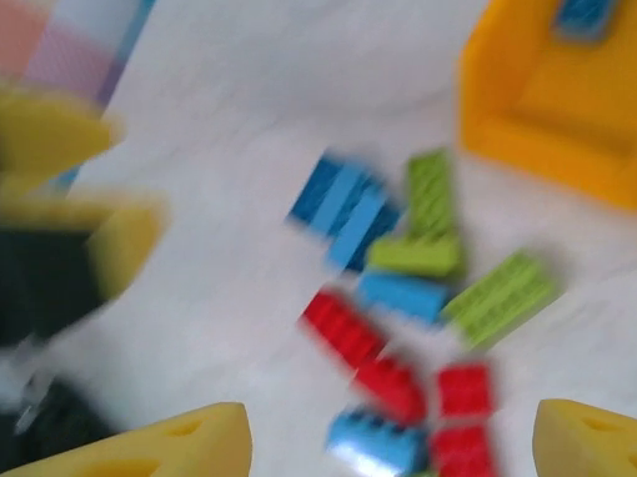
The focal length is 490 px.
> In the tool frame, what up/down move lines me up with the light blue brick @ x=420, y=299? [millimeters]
Down 102 millimeters
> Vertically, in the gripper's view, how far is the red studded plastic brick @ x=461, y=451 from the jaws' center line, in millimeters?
Down 174 millimeters
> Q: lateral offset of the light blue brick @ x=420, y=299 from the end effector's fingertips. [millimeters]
Right 22 millimeters
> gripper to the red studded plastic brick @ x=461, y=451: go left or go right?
Right
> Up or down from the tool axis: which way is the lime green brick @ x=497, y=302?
Down
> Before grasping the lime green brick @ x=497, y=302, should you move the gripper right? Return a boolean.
True
